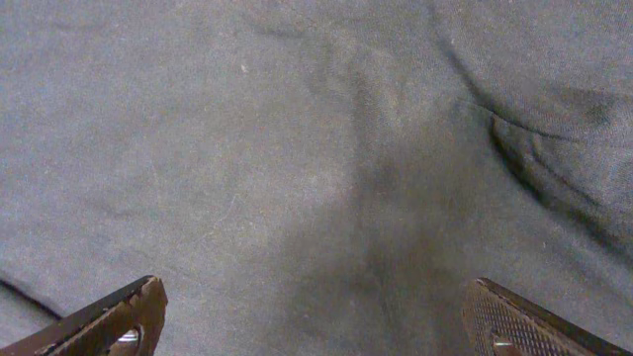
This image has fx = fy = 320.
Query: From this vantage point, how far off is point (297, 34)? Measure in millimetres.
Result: It's about 179mm away.
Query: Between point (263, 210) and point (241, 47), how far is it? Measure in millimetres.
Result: Estimated: 95mm.
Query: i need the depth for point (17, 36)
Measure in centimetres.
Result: About 23.2cm.
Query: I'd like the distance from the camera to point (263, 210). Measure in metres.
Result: That's 0.178m.
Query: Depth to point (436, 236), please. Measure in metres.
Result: Depth: 0.155m.
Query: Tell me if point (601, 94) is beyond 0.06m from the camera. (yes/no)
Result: Yes
